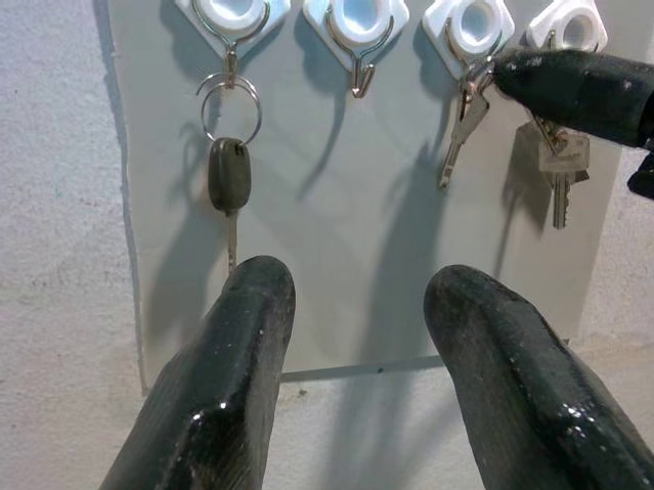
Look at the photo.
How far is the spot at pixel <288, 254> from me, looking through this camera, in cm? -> 22.6 centimeters
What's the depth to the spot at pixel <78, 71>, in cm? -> 18.1 centimeters
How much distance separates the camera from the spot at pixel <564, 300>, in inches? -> 11.3 inches
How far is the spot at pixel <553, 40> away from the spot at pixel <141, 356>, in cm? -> 27.8 centimeters
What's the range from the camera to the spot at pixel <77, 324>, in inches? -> 8.4 inches
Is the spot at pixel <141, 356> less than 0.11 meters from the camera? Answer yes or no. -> no
